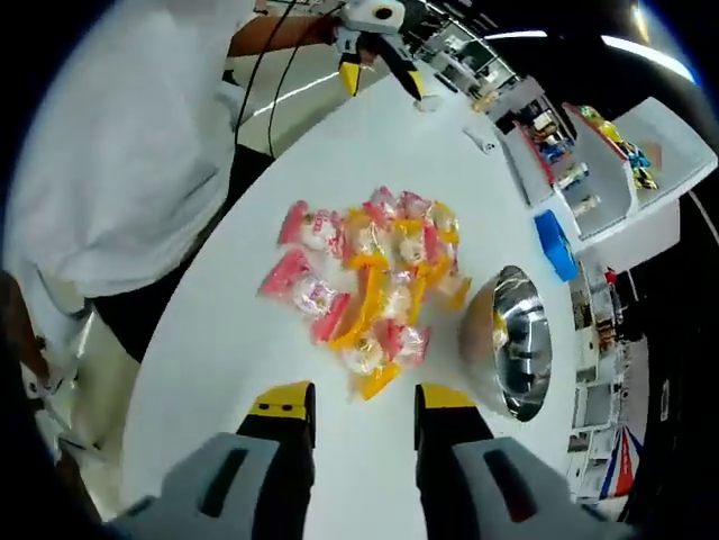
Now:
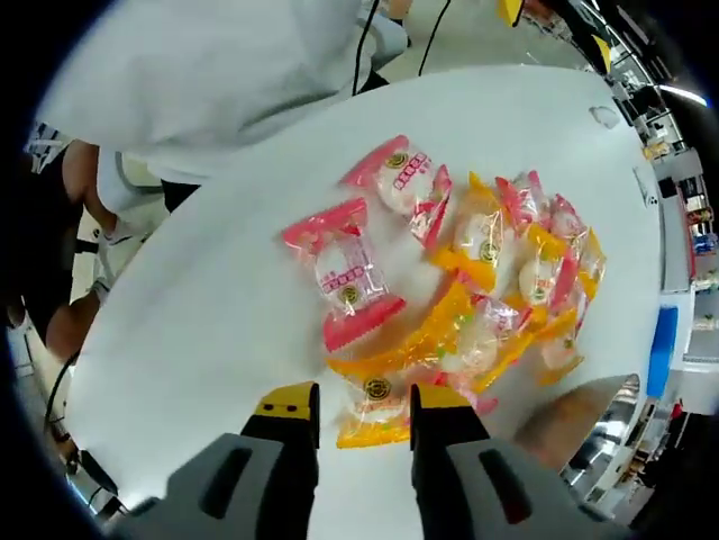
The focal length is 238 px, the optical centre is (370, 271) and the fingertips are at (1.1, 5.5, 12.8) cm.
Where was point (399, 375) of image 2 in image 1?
[369, 332]
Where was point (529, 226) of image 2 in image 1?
[393, 223]
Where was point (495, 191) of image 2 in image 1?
[365, 212]
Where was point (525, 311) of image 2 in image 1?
[413, 269]
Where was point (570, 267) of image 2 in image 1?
[430, 232]
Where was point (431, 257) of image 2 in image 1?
[347, 264]
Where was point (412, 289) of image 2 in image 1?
[347, 285]
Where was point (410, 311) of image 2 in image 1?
[353, 297]
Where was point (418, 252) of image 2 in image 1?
[339, 265]
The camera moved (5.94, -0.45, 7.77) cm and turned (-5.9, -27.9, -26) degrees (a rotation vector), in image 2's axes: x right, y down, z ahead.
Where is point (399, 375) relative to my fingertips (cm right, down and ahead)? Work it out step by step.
Match in image 1: (369, 332)
Lens distortion: small
Without the rotation = (369, 332) rotated by (5.9, 27.9, 26) degrees = (464, 332)
Disparity in x = 464 - 399 = 65 px
Pixels from centre = 464 - 370 = 94 px
Depth = (focal length · move right - pixels from centre · move ahead) / disparity = (238 · 5.94 - 94 · 7.77) / 65 = (1413.72 - 730.38) / 65 = 683.34 / 65 = 10.5 cm
Right of the camera ≈ 1.4 cm
Down from the camera ≈ 5.0 cm
Offset = (right, down, depth) - fingertips = (1.4, 5.0, 10.5) - (1.1, 5.5, 12.8) = (0.3, -0.5, -2.3) cm
Is that point where the fingertips would close? yes
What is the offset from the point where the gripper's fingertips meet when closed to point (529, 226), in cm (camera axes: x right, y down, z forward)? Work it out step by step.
Match in image 1: (393, 223)
Lens distortion: too large to triangulate
Estimated depth ≈ 14.1 cm
Right of the camera ≈ 11.4 cm
Down from the camera ≈ -3.2 cm
Offset = (right, down, depth) - fingertips = (11.4, -3.2, 14.1) - (1.1, 5.5, 12.8) = (10.3, -8.7, 1.3) cm
Is that point where the fingertips would close? no
